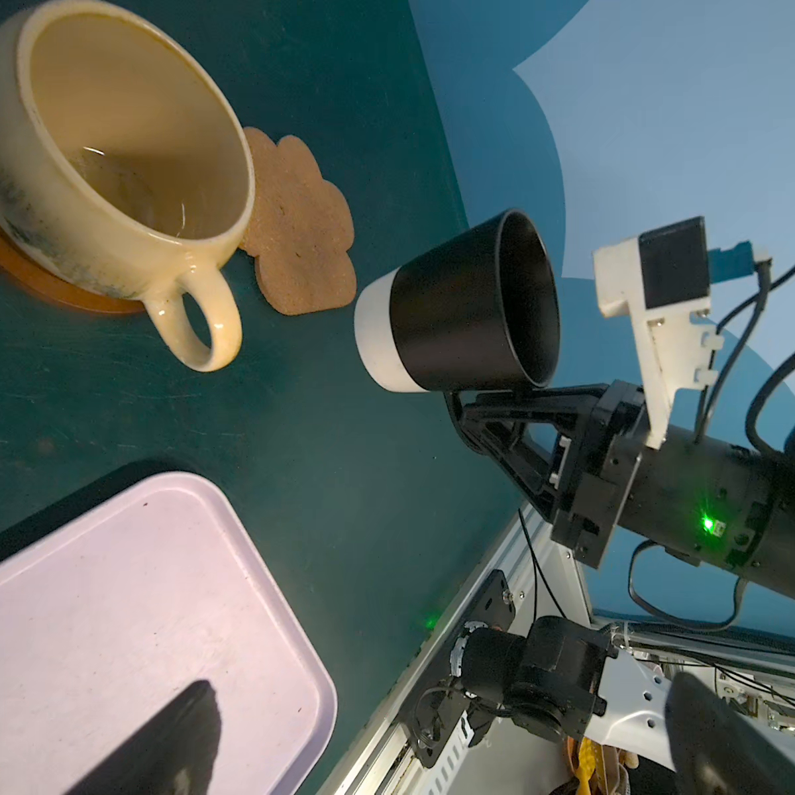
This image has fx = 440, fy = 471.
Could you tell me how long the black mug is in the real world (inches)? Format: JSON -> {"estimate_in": 5.0}
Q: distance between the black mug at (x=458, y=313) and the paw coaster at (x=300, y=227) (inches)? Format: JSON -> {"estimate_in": 7.0}
